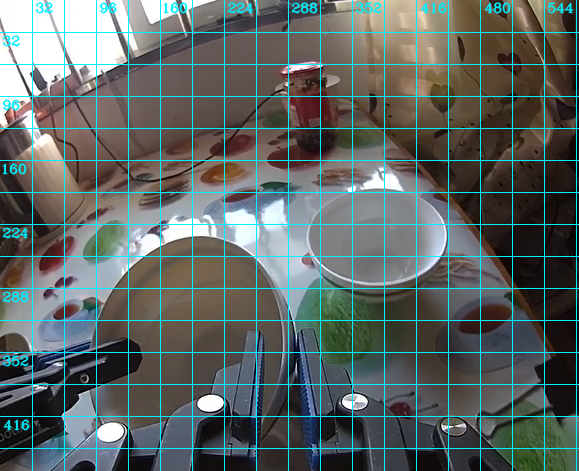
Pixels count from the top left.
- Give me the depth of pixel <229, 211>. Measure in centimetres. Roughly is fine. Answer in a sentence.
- The camera is separated from pixel <229, 211> by 42cm.
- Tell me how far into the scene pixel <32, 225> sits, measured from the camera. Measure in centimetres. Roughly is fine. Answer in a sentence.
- The depth at pixel <32, 225> is 47cm.
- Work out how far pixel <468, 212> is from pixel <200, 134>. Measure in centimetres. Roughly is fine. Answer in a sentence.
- The estimated distance from pixel <200, 134> to pixel <468, 212> is 57cm.
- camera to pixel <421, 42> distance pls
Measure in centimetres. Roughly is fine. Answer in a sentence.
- Looking through the camera, pixel <421, 42> is about 43cm away.
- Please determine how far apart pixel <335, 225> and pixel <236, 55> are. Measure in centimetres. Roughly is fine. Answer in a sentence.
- Going straight from pixel <335, 225> to pixel <236, 55> covers 50cm.
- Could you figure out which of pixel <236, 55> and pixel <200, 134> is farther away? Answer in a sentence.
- Measured from the camera, the farther of pixel <236, 55> and pixel <200, 134> is pixel <200, 134>.
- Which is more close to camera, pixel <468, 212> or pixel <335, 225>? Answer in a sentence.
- Out of pixel <468, 212> and pixel <335, 225>, closest to the camera is pixel <335, 225>.
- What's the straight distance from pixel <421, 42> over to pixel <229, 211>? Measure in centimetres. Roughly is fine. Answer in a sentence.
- Pixel <421, 42> and pixel <229, 211> are 41cm apart.
